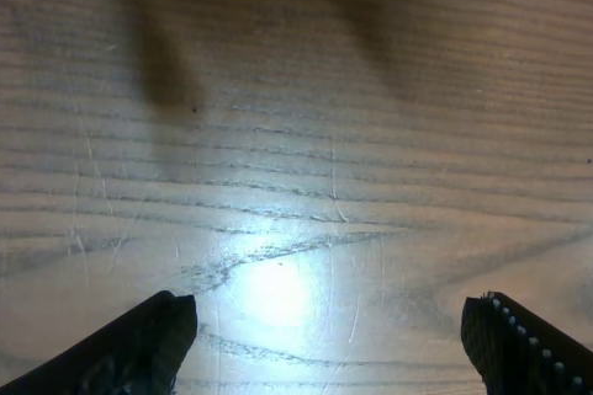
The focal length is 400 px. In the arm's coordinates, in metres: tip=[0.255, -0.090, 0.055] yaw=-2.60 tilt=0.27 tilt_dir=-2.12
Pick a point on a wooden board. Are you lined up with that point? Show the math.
Wooden board: pixel (327, 138)
Going straight down, the gripper lands at: (288, 204)
Gap right in the picture: about 0.015 m
Gap up in the picture: about 0.026 m
Picture right, in the arm's axes = (cos(yaw), sin(yaw)) = (cos(-2.60), sin(-2.60)) = (-0.857, -0.516)
Picture up, in the arm's axes = (-sin(yaw), cos(yaw)) = (0.516, -0.857)
Move = gap right * picture right + gap up * picture up = 0.015 * (-0.857, -0.516) + 0.026 * (0.516, -0.857) = (0.001, -0.030) m
Goal = tip + move = (0.255, -0.090) + (0.001, -0.030) = (0.256, -0.120) m
Distance to move = sqrt(0.001^2 + (-0.030)^2) = 0.030 m
Lined up (within 0.02 m)? 0.030 >= 0.02, so no
